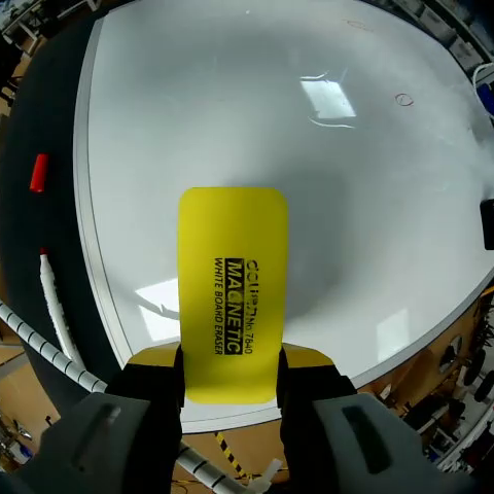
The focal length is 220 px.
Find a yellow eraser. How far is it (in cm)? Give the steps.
Position in the image: (233, 226)
Opposite edges: (179, 295), (284, 295)
Apparent size = 284 − 179 = 105 px
Actual size ≈ 4.3 cm
Distance from the camera = focal length × actual size / apparent size = 220 × 4.3 / 105 = 9.0 cm
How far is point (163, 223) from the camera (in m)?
0.15
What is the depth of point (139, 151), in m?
0.14
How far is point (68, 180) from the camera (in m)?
0.15
